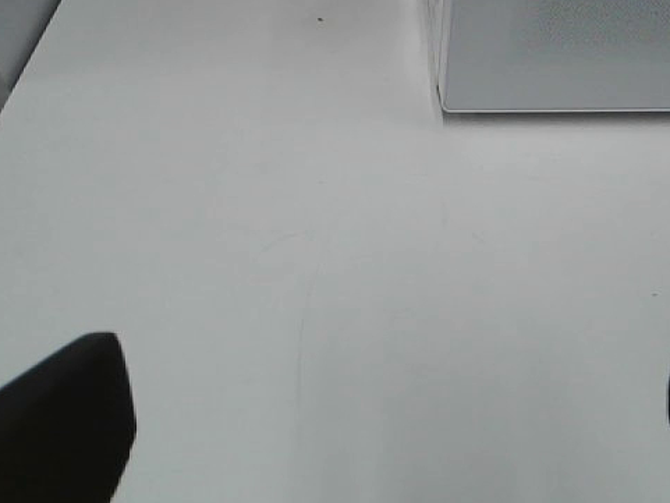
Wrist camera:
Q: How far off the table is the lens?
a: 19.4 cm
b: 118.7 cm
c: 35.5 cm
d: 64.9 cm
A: c: 35.5 cm
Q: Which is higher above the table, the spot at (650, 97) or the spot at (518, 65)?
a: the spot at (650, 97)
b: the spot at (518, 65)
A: b: the spot at (518, 65)
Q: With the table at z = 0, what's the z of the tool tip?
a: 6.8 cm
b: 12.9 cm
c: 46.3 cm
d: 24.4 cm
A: d: 24.4 cm
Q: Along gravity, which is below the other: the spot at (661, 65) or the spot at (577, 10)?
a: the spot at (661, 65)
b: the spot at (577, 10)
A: a: the spot at (661, 65)
